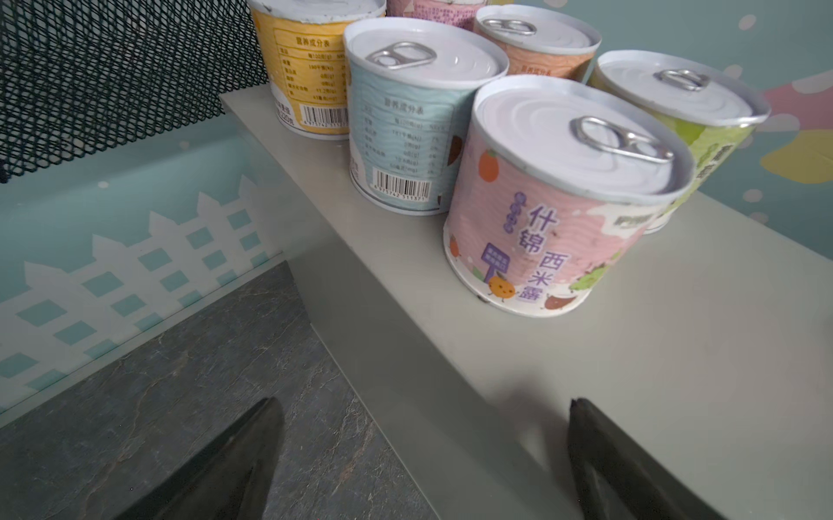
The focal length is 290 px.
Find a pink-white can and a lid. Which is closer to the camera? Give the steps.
Pink-white can: at (574, 168), depth ≈ 8.6 cm
Lid: at (539, 29), depth ≈ 18.0 cm
Comparison: 8.6 < 18.0
Closer to the camera: pink-white can
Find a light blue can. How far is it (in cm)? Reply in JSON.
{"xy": [421, 67], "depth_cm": 12.0}
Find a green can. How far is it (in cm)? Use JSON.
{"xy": [704, 103], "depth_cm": 13.1}
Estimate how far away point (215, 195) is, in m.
0.437
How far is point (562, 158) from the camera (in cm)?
8.9
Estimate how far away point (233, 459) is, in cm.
7.4
